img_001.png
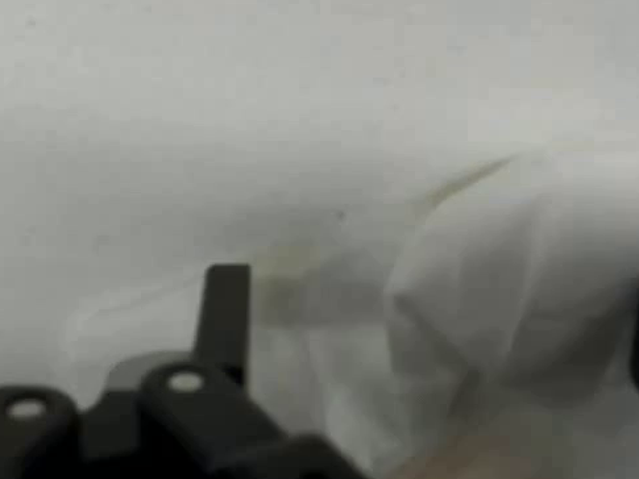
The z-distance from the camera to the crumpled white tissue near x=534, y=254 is 6.4 inches.
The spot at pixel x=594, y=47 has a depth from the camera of 6.4 inches.
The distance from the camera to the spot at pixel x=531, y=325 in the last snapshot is 6.7 inches.
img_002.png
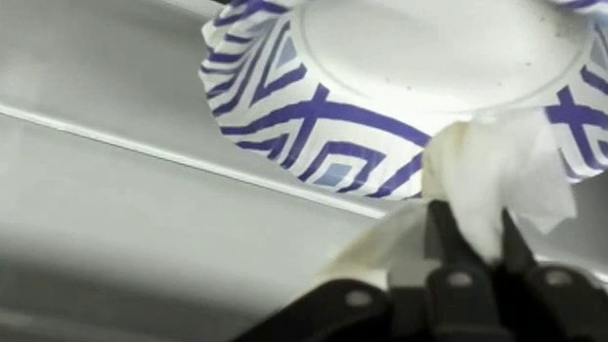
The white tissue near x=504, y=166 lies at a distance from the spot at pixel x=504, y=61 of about 3.9 inches.
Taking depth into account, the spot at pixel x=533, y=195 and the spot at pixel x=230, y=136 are 4.8 inches apart.
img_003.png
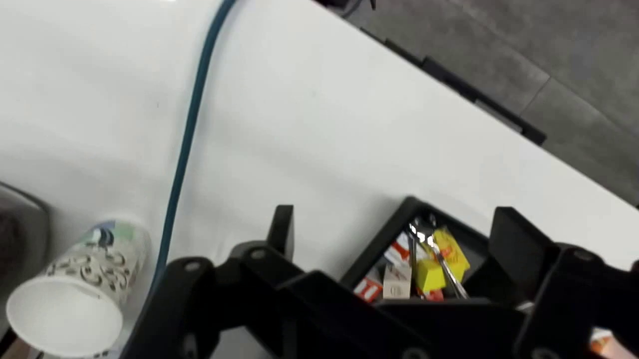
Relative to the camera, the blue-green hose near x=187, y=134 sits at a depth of 13.2 inches.
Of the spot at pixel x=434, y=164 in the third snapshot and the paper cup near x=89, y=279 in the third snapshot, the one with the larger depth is the spot at pixel x=434, y=164 in the third snapshot.
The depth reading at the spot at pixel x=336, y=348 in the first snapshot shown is 7.3 inches.
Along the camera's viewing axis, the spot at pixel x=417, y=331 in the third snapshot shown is 3.3 inches out.
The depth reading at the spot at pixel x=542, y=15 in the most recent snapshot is 45.1 inches.
